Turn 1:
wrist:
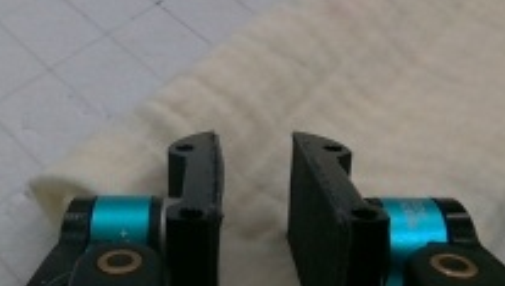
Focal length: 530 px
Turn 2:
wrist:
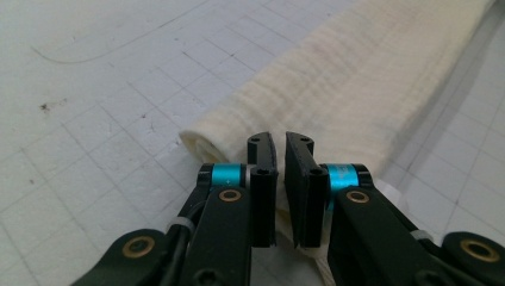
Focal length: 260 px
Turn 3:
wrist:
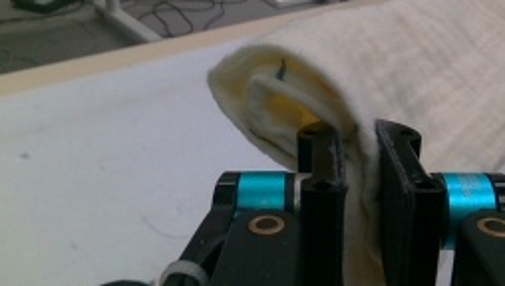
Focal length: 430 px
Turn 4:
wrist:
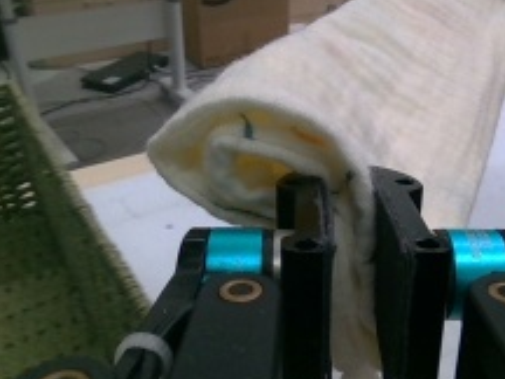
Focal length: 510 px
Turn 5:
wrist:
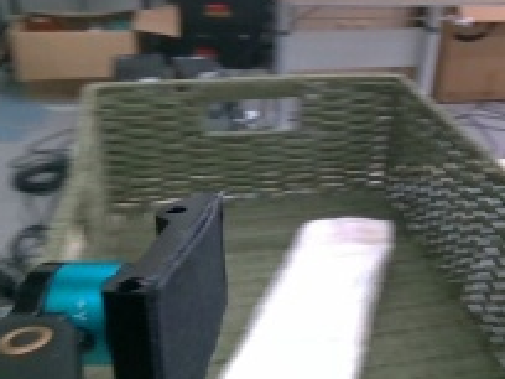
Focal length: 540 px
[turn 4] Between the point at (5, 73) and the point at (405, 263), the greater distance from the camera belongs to the point at (5, 73).
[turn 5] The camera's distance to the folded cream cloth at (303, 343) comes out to thirty-four centimetres.
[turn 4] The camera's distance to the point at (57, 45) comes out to one hundred eighty-seven centimetres.
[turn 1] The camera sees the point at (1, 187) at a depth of twelve centimetres.
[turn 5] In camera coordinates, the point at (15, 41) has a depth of two hundred forty-two centimetres.
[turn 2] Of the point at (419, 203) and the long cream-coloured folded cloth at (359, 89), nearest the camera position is the point at (419, 203).
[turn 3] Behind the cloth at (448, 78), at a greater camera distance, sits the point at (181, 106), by twenty-five centimetres.
